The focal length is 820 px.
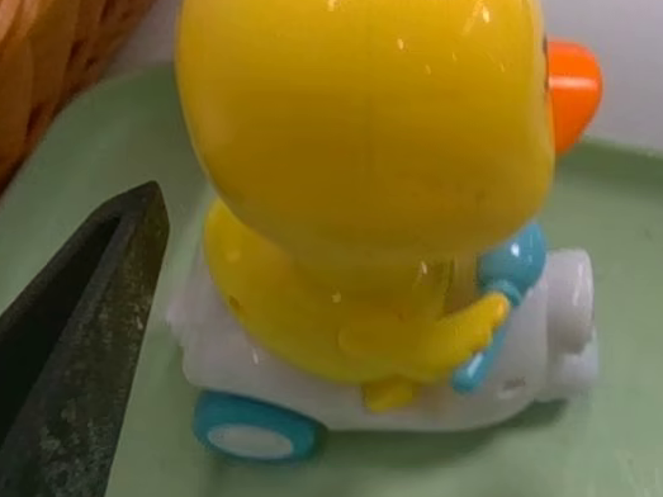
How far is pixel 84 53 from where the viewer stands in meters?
0.23

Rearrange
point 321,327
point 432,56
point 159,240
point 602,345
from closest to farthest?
point 432,56, point 159,240, point 321,327, point 602,345

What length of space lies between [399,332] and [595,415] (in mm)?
72

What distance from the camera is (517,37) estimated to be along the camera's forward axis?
3.79 inches

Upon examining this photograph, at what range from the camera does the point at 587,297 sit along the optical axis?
0.507 feet

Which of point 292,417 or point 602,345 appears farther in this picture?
point 602,345

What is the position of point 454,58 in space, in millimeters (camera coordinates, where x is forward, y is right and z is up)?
(93, 14, 22)

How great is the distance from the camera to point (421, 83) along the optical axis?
0.09 m

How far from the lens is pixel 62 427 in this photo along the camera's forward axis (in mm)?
86

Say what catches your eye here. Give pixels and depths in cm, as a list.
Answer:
- yellow duck toy (375, 160): 9.7 cm

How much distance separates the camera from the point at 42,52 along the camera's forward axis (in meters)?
0.19

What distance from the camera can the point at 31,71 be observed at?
19.0 centimetres

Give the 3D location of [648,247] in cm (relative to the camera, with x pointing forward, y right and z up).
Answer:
(21.0, 8.4, 0.0)

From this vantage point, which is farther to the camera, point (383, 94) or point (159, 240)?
point (159, 240)

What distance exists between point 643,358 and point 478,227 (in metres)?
0.11

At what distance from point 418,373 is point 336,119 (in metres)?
0.06

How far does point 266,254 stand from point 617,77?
15.5cm

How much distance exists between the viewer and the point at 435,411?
164 mm
